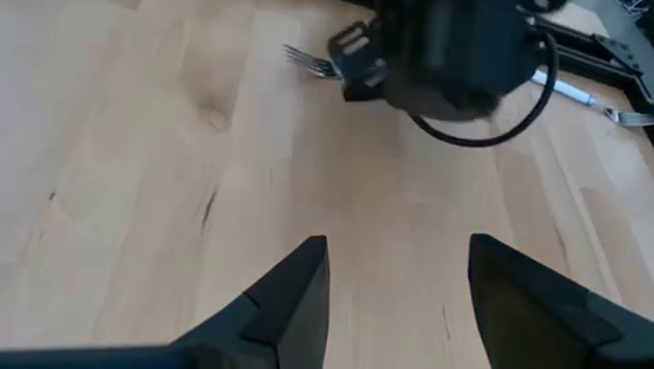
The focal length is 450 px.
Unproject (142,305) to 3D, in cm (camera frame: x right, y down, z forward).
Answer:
(-9.9, 6.5, 24.8)

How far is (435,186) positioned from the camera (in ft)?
1.194

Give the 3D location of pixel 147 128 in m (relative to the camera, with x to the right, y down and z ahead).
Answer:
(-0.123, -0.039, 0.315)

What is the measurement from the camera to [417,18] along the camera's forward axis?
0.741 feet

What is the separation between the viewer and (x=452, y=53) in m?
0.218

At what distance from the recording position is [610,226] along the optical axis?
40.0 cm

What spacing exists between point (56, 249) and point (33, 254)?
0.010 m

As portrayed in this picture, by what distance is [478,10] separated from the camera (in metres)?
0.211

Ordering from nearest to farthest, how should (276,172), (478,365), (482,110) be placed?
1. (482,110)
2. (478,365)
3. (276,172)

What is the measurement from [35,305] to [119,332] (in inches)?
1.70

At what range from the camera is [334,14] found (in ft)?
1.511

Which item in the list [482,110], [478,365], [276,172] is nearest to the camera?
[482,110]

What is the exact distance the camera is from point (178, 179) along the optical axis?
0.299 m

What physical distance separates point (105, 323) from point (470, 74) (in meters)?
0.223

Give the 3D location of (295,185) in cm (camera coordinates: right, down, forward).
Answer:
(-2.2, 0.0, 32.4)

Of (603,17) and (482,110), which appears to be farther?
(603,17)

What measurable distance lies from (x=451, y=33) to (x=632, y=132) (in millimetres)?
416

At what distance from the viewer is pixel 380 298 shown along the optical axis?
29.1 cm

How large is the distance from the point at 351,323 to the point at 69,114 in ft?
0.748

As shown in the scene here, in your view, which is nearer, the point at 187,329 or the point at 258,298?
the point at 258,298

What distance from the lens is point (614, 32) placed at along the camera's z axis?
2.831 m

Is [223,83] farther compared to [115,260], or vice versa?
[223,83]

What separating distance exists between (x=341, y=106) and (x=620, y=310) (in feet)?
1.090
